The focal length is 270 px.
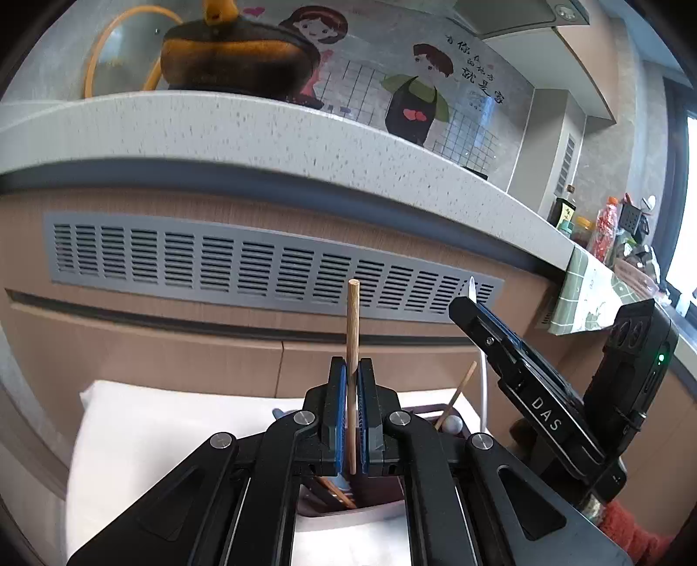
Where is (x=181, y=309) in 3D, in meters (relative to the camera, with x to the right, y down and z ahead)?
(-0.170, 0.016, 0.232)

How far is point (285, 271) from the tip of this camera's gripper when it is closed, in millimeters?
143

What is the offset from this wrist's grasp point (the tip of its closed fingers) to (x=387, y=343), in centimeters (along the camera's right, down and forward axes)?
(5.0, 3.1, 22.0)

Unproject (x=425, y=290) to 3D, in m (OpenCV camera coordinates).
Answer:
(0.090, -0.005, 0.310)

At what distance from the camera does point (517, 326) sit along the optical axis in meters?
0.423

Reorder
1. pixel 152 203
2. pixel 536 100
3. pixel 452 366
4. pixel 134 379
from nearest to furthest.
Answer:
1. pixel 152 203
2. pixel 134 379
3. pixel 452 366
4. pixel 536 100

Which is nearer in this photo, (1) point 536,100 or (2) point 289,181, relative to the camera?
(2) point 289,181

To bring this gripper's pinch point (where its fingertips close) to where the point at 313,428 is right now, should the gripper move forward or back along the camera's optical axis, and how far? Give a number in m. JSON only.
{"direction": "back", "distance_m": 0.056}

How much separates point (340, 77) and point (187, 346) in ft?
2.555

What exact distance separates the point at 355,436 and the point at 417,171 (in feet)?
0.671

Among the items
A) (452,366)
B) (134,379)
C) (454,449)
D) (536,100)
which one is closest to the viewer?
(454,449)

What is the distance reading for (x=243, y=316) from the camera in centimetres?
25.8

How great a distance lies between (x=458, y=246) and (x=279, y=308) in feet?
0.695

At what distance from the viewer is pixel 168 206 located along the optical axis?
18.4cm

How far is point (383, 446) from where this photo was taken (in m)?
0.069

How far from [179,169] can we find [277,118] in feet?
0.310

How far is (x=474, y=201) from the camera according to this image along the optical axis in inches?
9.39

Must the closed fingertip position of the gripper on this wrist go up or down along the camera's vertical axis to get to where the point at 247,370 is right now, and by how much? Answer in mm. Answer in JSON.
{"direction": "down", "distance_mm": 57}

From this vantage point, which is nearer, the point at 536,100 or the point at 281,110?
the point at 281,110

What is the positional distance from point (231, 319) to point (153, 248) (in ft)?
0.354

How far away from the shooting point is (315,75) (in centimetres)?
56.7

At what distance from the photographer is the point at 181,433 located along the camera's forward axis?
23.1 centimetres

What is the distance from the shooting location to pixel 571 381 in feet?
1.957

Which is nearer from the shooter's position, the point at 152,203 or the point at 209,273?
the point at 152,203

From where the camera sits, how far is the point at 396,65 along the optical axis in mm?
596

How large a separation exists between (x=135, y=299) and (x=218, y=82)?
330 mm

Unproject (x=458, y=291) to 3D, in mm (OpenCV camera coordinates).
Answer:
(140, -4, 327)
